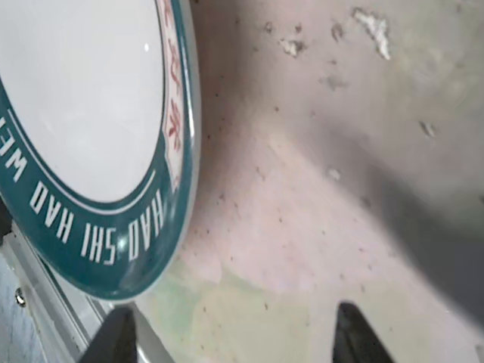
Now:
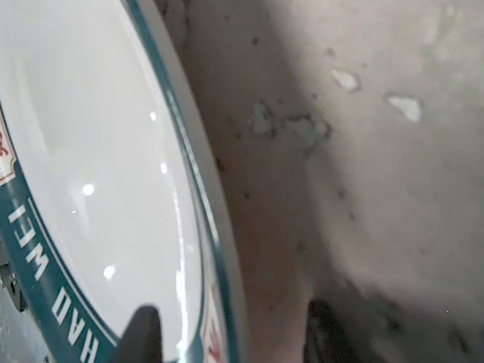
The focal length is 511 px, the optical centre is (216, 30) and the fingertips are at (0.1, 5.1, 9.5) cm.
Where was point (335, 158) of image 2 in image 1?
out of view
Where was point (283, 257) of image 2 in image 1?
[227, 38]
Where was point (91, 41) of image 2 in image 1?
out of view
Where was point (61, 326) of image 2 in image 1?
[39, 214]
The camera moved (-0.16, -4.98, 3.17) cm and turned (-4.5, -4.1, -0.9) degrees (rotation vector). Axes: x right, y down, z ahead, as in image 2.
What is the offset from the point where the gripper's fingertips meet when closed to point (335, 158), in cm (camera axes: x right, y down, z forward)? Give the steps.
Same point in image 1: out of view, so can't triangulate
Depth by eye ≈ 8.1 cm
Right of the camera = (x - centre x) × depth / focal length = (335 - 216) × 8.1 / 511 = 1.9 cm
Down from the camera = (y - centre y) × depth / focal length = (158 - 30) × 8.1 / 511 = 2.0 cm
Offset = (right, down, depth) - fingertips = (1.9, 2.0, 8.1) - (0.1, 5.1, 9.5) = (1.8, -3.1, -1.4) cm
Between the fingers? no
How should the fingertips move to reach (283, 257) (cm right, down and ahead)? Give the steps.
Same point in image 1: (227, 38)
Lens distortion: small
Without the rotation = (227, 38) rotated by (4.5, 4.1, 0.9) degrees = (264, -2)
Shift in y = -2 - 257 = -259 px
Pixels from centre = -2 - 30 = -32 px
Depth = (focal length × move down - pixels from centre × move ahead) / shift = (511 × (-4.98) - (-32) × 3.17) / (-259) = (-2544.78 - (-101.44)) / (-259) = -2443.34 / (-259) = 9.4 cm
Right of the camera ≈ 1.2 cm
Down from the camera ≈ 3.9 cm
Offset = (right, down, depth) - fingertips = (1.2, 3.9, 9.4) - (0.1, 5.1, 9.5) = (1.1, -1.2, -0.1) cm
Between the fingers? maybe
